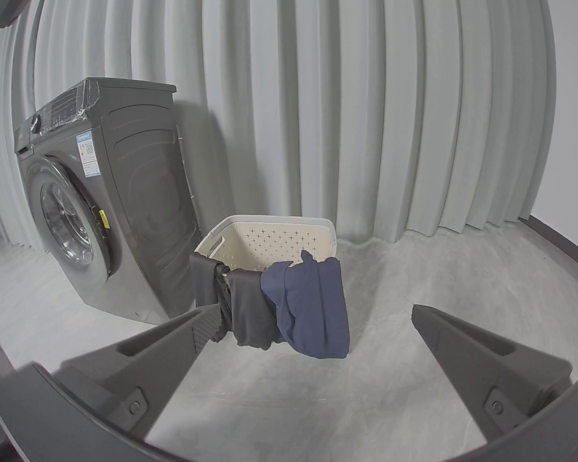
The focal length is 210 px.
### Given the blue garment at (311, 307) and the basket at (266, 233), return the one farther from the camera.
the basket

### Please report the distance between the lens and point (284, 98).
72.6 centimeters

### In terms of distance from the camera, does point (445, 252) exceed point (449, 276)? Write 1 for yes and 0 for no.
1

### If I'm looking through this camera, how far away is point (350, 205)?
99.8 centimeters

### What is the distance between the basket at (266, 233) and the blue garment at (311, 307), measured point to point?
34.2 centimeters

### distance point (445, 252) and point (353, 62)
105.3 centimeters

